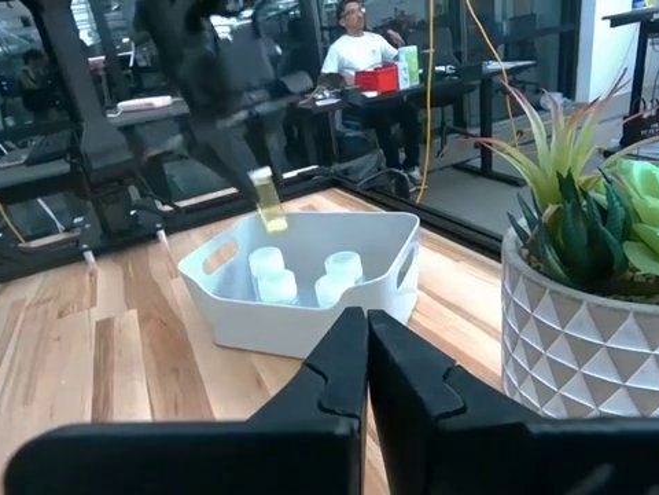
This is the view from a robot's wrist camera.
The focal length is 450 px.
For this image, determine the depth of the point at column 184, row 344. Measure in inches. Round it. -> About 17 inches.
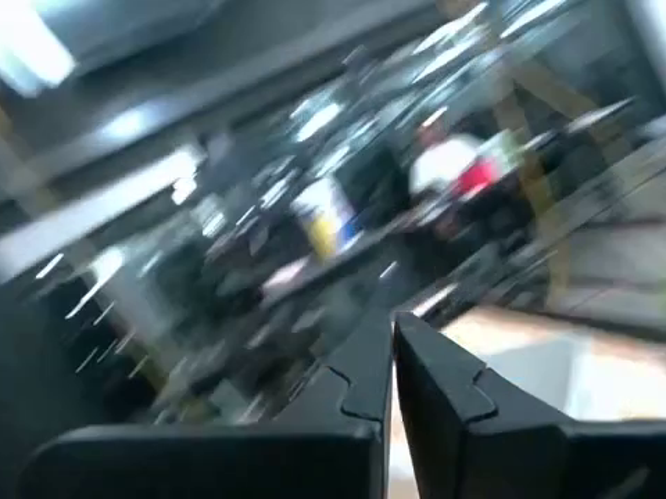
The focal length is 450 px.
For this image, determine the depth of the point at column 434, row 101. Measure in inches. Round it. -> About 128 inches.
